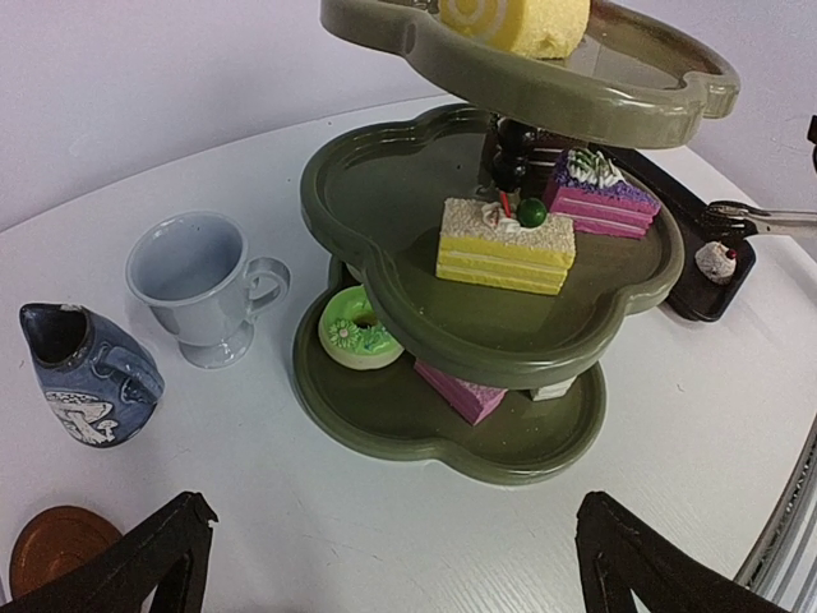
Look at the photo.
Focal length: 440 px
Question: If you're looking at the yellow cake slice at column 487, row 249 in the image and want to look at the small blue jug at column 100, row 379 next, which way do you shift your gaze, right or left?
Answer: left

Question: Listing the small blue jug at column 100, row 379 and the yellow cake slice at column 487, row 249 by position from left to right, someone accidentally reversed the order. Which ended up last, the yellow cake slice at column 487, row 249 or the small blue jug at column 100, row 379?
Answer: the small blue jug

